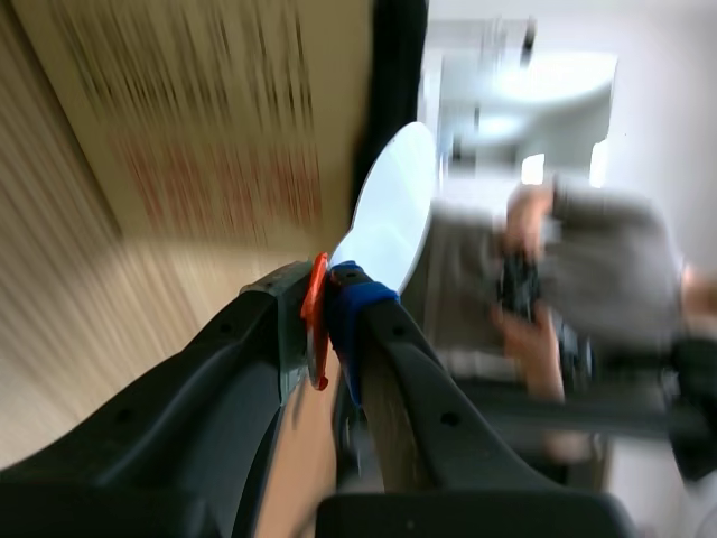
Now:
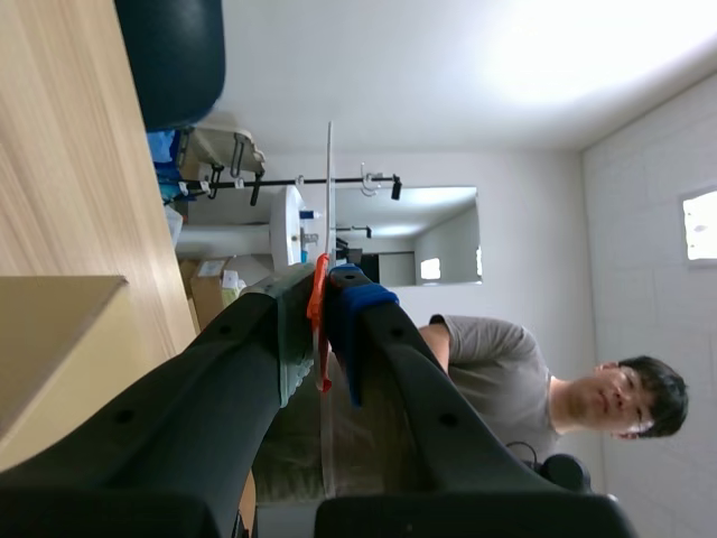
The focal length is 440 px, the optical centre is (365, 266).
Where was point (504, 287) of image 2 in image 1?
[630, 179]
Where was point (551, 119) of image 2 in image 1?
out of view
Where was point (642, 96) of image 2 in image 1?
out of view
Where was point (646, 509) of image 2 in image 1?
out of view
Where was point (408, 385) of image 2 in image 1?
on the gripper
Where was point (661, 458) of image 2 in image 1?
out of view
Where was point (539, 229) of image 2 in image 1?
[689, 114]
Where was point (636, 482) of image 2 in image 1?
out of view
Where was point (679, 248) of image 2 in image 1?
out of view
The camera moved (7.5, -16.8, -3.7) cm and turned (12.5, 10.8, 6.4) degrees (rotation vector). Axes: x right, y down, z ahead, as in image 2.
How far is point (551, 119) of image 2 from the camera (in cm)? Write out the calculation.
In image 1: out of view, so can't triangulate
Depth ≈ 205.1 cm
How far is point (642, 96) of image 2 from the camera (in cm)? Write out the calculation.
In image 1: out of view, so can't triangulate
Depth ≈ 185.5 cm
